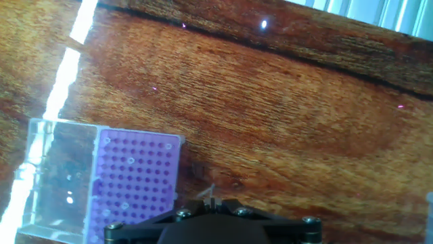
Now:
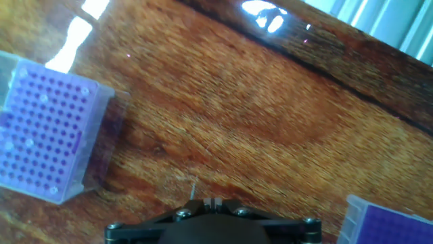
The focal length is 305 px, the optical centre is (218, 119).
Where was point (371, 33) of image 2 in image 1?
[416, 34]
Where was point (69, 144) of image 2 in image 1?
[162, 199]
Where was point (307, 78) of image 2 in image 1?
[365, 89]
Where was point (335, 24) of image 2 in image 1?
[381, 33]
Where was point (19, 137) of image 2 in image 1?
[114, 202]
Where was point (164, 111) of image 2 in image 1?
[235, 147]
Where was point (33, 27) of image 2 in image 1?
[95, 92]
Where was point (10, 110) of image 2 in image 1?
[100, 178]
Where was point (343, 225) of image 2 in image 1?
[427, 223]
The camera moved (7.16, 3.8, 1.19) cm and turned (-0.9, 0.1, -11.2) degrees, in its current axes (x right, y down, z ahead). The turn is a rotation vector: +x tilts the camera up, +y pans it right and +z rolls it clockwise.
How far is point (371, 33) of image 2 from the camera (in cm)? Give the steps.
Match in image 1: (416, 34)
Lens distortion: small
With the camera's turn undone = (416, 34) rotated by (0.9, -0.1, 11.2) degrees = (429, 69)
Disparity in x = 429 − 371 = 58 px
Pixels from centre = 429 − 218 = 211 px
Depth = (focal length × move right − pixels from centre × move ahead) ÷ disparity = (305 × 7.16 − 211 × 1.19) ÷ 58 = (2183.8 − 251.09) ÷ 58 = 1932.71 ÷ 58 = 33.3 cm
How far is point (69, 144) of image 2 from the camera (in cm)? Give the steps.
Match in image 1: (162, 199)
Lens distortion: small
With the camera's turn undone = (162, 199) rotated by (0.9, -0.1, 11.2) degrees = (148, 182)
Disparity in x = 148 − 69 = 79 px
Pixels from centre = 148 − 218 = -70 px
Depth = (focal length × move right − pixels from centre × move ahead) ÷ disparity = (305 × 7.16 − (-70) × 1.19) ÷ 79 = (2183.8 − (-83.3)) ÷ 79 = 2267.1 ÷ 79 = 28.7 cm
